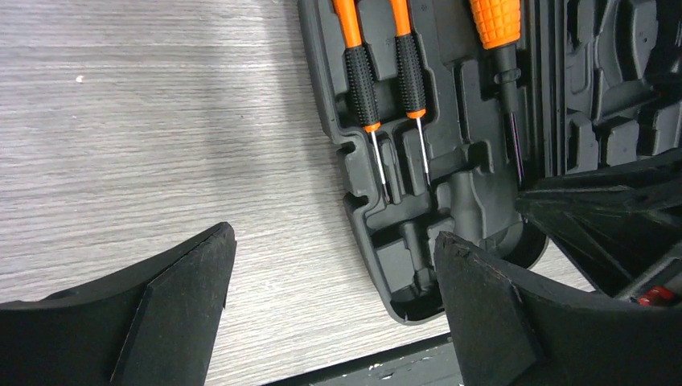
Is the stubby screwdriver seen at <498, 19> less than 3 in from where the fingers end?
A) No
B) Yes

A

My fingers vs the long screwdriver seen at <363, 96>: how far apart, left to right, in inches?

Right by 0.6 in

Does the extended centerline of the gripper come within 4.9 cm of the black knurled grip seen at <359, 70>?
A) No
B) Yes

B

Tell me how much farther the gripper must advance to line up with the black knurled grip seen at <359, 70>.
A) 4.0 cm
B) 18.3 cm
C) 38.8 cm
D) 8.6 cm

D

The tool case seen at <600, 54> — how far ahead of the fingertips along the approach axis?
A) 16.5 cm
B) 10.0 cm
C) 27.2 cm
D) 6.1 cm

A

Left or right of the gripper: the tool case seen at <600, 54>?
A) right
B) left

A

